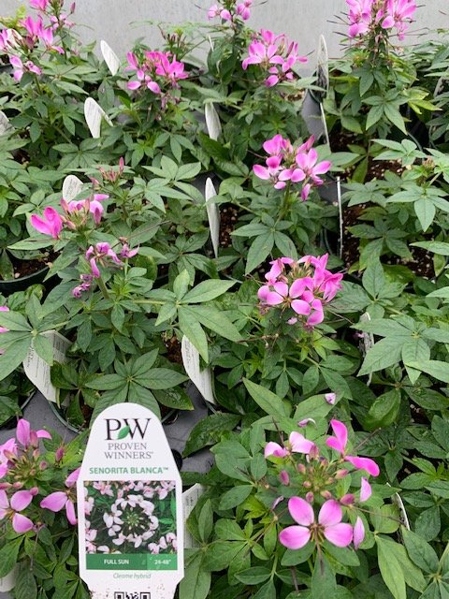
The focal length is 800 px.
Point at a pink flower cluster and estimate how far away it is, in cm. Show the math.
Location: (321, 488)
Edge pixels: (327, 540), (330, 421)
Size in pixels = √((330 − 327)² + (540 − 421)²) = 119 px
Physical size ≈ 7.0 cm
Depth = focal length × physical size / size in pixels = 800 × 7.0 / 119 = 47.1 cm
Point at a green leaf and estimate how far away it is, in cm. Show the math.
Location: (210, 430)
Edge pixels: (182, 453), (237, 415)
Size in pixels = √((237 − 182)² + (453 − 415)²) = 67 px
Physical size ≈ 5.3 cm
Depth = focal length × physical size / size in pixels = 800 × 5.3 / 67 = 63.3 cm
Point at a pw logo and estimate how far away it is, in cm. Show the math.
Location: (125, 428)
Edge pixels: (106, 430), (147, 426)
Size in pixels = √((147 − 106)² + (430 − 426)²) = 41 px
Physical size ≈ 2.4 cm
Depth = focal length × physical size / size in pixels = 800 × 2.4 / 41 = 46.8 cm
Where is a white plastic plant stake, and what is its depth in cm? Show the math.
Location: (212, 214)
Edge pixels: (208, 177), (217, 255)
Size in pixels = √((217 − 208)² + (255 − 177)²) = 79 px
Physical size ≈ 7.4 cm
Depth = focal length × physical size / size in pixels = 800 × 7.4 / 79 = 74.9 cm
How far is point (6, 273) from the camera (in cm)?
78.9
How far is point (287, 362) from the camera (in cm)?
64.1
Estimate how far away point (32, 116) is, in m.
0.835
